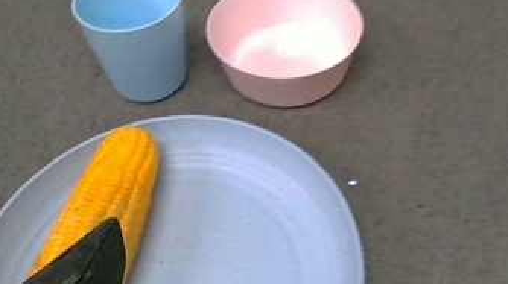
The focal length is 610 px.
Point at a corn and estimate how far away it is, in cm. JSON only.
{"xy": [114, 189], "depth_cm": 35.4}
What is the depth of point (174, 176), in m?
0.411
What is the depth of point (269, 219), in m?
0.389
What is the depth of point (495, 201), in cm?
40.7
